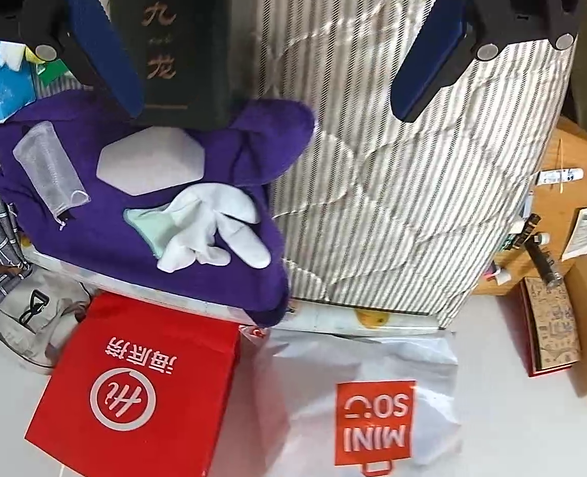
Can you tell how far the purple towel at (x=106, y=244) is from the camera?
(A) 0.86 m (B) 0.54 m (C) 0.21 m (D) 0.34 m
D
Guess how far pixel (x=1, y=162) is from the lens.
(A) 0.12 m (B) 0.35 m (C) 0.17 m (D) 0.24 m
D
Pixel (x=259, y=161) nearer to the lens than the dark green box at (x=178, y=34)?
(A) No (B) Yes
A
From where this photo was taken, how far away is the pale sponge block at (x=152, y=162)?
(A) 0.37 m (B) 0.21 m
B
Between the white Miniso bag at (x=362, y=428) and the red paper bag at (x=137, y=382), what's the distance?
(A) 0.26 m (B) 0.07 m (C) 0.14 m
A
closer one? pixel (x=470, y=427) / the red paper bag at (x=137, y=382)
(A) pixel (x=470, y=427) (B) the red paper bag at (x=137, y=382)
B
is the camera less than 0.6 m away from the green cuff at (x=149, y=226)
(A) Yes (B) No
A
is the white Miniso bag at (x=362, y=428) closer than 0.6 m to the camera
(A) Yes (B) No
A
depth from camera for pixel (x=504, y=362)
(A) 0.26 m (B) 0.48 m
B
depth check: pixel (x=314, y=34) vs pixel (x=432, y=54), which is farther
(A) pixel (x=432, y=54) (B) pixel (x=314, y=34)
B
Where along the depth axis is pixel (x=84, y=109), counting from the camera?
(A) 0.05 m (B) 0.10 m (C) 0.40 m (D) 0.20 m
D
